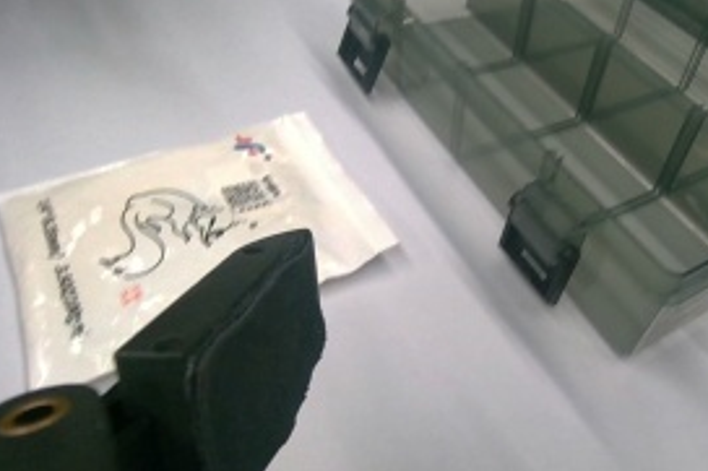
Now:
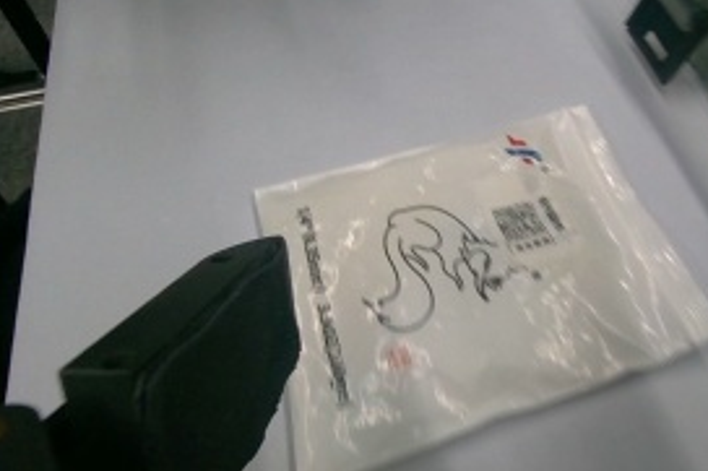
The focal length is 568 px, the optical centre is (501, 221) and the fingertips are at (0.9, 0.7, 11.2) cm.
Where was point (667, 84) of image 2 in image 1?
[371, 94]
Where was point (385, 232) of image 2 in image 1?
[124, 211]
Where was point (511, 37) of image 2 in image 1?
[242, 68]
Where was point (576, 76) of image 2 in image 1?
[296, 91]
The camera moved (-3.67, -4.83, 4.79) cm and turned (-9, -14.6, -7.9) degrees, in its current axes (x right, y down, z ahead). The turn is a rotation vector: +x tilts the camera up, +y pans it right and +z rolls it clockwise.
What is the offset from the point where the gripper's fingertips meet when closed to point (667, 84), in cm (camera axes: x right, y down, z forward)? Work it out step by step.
Same point in image 1: (371, 94)
Lens distortion: small
Corrected for the turn = (371, 94) rotated by (9, 14.6, 7.9) degrees = (540, -8)
Shift in x = 540 − 667 = -127 px
Pixels from centre = 540 − 501 = 39 px
Depth = (focal length × move right − pixels from centre × move ahead) / shift = (568 × (-3.67) − 39 × 4.79) / (-127) = (-2084.56 − 186.81) / (-127) = -2271.37 / (-127) = 17.9 cm
Right of the camera = (x − centre x) × depth / focal length = (667 − 501) × 17.9 / 568 = 5.2 cm
Down from the camera = (y − centre y) × depth / focal length = (84 − 221) × 17.9 / 568 = -4.3 cm
From the fingertips = (right, down, depth) − fingertips = (5.2, -4.3, 17.9) − (0.9, 0.7, 11.2) = (4.3, -5.0, 6.7) cm
Would the fingertips close on that exact spot? no
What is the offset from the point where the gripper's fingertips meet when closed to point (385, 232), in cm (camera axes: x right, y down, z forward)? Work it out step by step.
Same point in image 1: (124, 211)
Lens distortion: small
Corrected for the turn = (124, 211) rotated by (9, 14.6, 7.9) degrees = (310, 90)
Shift in y = 90 − 232 = -142 px
Pixels from centre = 90 − 221 = -131 px
Depth = (focal length × move down − pixels from centre × move ahead) / shift = (568 × (-4.83) − (-131) × 4.79) / (-142) = (-2743.44 − (-627.49)) / (-142) = -2115.95 / (-142) = 14.9 cm
Right of the camera = (x − centre x) × depth / focal length = (385 − 501) × 14.9 / 568 = -3.0 cm
Down from the camera = (y − centre y) × depth / focal length = (232 − 221) × 14.9 / 568 = 0.3 cm
From the fingertips = (right, down, depth) − fingertips = (-3.0, 0.3, 14.9) − (0.9, 0.7, 11.2) = (-3.9, -0.4, 3.7) cm
Would the fingertips close on that exact spot? no
